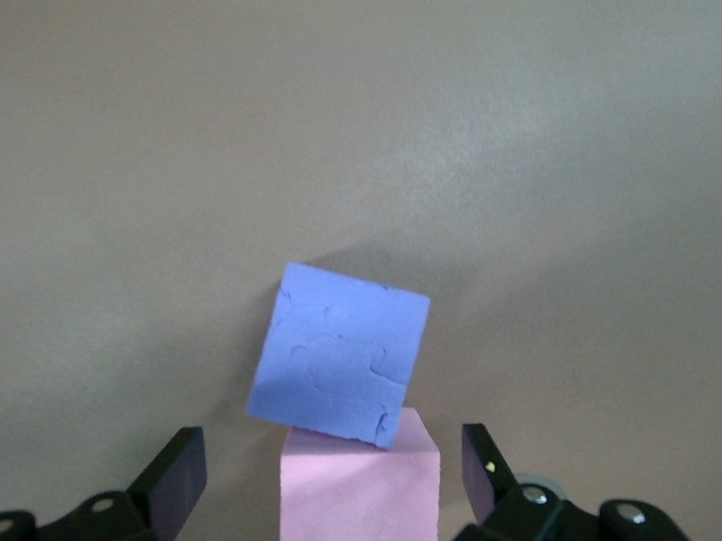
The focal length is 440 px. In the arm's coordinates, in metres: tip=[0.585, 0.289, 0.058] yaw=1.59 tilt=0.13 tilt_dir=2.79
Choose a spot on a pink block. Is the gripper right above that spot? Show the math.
Pink block: at (346, 490)
Where the gripper would land: (335, 421)
Error right in the picture ≈ 0.004 m
Error up in the picture ≈ -0.028 m
Picture right, in the arm's axes = (cos(yaw), sin(yaw)) = (cos(1.59), sin(1.59)) = (-0.019, 1.000)
Picture up, in the arm's axes = (-sin(yaw), cos(yaw)) = (-1.000, -0.019)
Move = error right × picture right + error up × picture up = 0.004 × (-0.019, 1.000) + (-0.028) × (-1.000, -0.019) = (0.028, 0.005) m
Target = tip + move = (0.585, 0.289) + (0.028, 0.005) = (0.613, 0.294) m
Distance to move = √(0.028² + 0.005²) = 0.028 m
Lined up (within 0.02 m)? 0.028 ≥ 0.02, so no
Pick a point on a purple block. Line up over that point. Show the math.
Purple block: at (344, 333)
Where the gripper would land: (335, 421)
Error right in the picture ≈ 0.005 m
Error up in the picture ≈ 0.035 m
Picture right, in the arm's axes = (cos(yaw), sin(yaw)) = (cos(1.59), sin(1.59)) = (-0.019, 1.000)
Picture up, in the arm's axes = (-sin(yaw), cos(yaw)) = (-1.000, -0.019)
Move = error right × picture right + error up × picture up = 0.005 × (-0.019, 1.000) + 0.035 × (-1.000, -0.019) = (-0.035, 0.004) m
Target = tip + move = (0.585, 0.289) + (-0.035, 0.004) = (0.550, 0.293) m
Distance to move = √((-0.035)² + 0.004²) = 0.035 m
Lined up before moving (within 0.02 m)? 0.035 ≥ 0.02, so no
